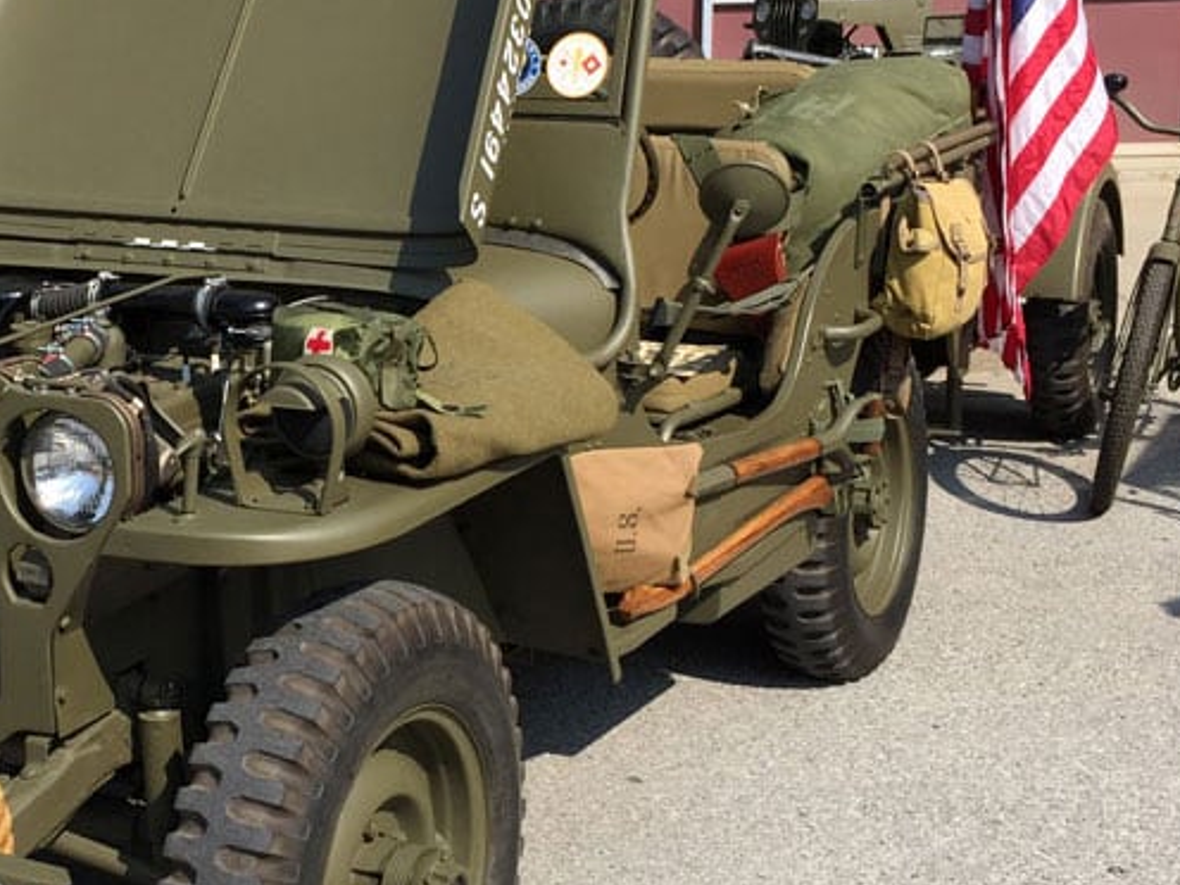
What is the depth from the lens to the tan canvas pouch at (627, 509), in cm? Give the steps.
Opposite edges: (623, 447), (623, 594)
True span parallel to the image plane ≈ 28.6 cm
Apparent span = 594 - 447 = 147 px
Focal length ≈ 2290 px
Distance from the camera = focal length · true span / apparent span = 2290 · 28.6 / 147 = 445.5 cm
